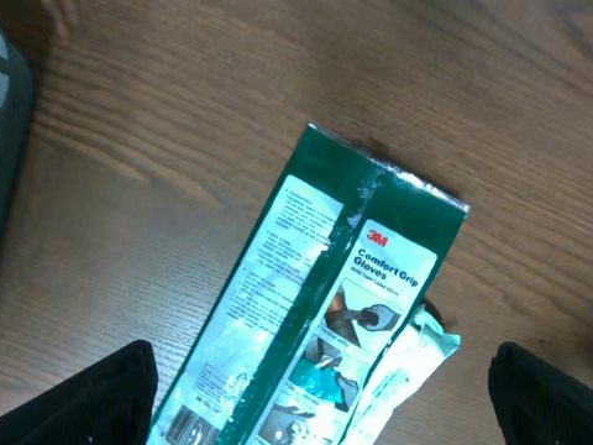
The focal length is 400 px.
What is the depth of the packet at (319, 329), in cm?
30.1
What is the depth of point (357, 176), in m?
0.304
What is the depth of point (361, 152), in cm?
30.8
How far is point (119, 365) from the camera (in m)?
0.084
